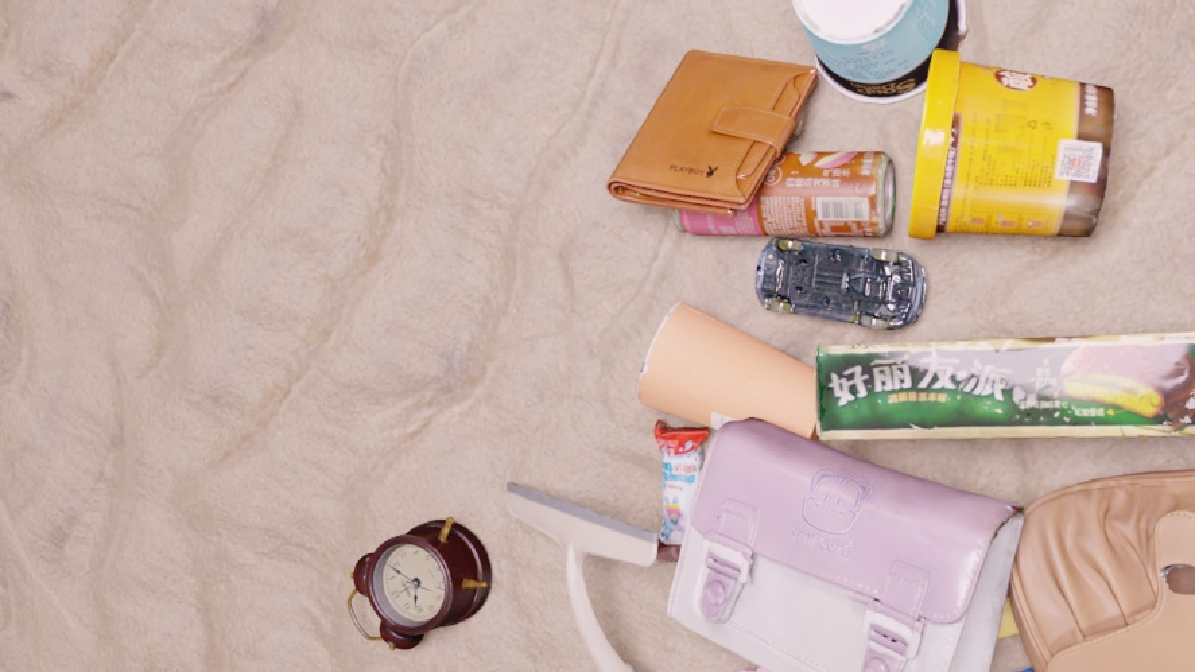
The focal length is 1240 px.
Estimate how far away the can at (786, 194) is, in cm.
84.3
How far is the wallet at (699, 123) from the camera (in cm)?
82.8
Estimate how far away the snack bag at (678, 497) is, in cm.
89.1
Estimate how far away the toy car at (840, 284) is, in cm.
84.8
